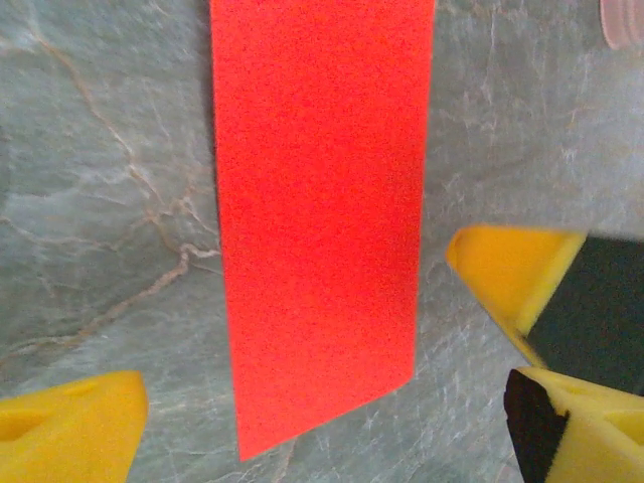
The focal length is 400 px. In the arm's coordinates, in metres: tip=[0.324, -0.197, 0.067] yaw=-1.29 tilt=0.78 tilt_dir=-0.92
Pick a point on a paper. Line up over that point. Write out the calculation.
Paper: at (317, 201)
Spot straight below the gripper: (213, 323)
Gap right in the picture ≈ 0.045 m
Gap up in the picture ≈ 0.038 m
Picture right, in the arm's axes = (cos(yaw), sin(yaw)) = (cos(-1.29), sin(-1.29)) = (0.277, -0.961)
Picture up, in the arm's axes = (-sin(yaw), cos(yaw)) = (0.961, 0.277)
Move = gap right * picture right + gap up * picture up = 0.045 * (0.277, -0.961) + 0.038 * (0.961, 0.277) = (0.049, -0.033) m
Goal = tip + move = (0.324, -0.197) + (0.049, -0.033) = (0.373, -0.230) m
Length of the move = sqrt(0.049^2 + (-0.033)^2) = 0.059 m
Lined up before moving (within 0.02 m)? 0.059 >= 0.02, so no
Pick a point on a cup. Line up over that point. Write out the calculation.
Cup: at (624, 20)
Spot straight below the gripper: (213, 323)
Gap right in the picture ≈ 0.346 m
Gap up in the picture ≈ 0.158 m
Picture right, in the arm's axes = (cos(yaw), sin(yaw)) = (cos(-1.29), sin(-1.29)) = (0.277, -0.961)
Picture up, in the arm's axes = (-sin(yaw), cos(yaw)) = (0.961, 0.277)
Move = gap right * picture right + gap up * picture up = 0.346 * (0.277, -0.961) + 0.158 * (0.961, 0.277) = (0.248, -0.289) m
Goal = tip + move = (0.324, -0.197) + (0.248, -0.289) = (0.572, -0.486) m
Length of the move = sqrt(0.248^2 + (-0.289)^2) = 0.381 m
Lined up before moving (within 0.02 m)? 0.381 >= 0.02, so no
